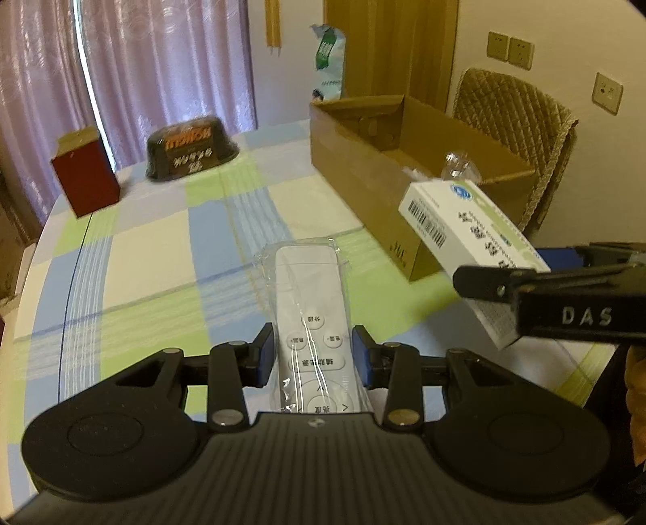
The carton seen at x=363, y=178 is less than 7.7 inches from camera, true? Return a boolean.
false
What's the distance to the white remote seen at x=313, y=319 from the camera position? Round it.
around 6 inches
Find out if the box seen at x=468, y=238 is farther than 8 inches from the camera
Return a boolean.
false
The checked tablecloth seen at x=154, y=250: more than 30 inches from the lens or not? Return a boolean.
false
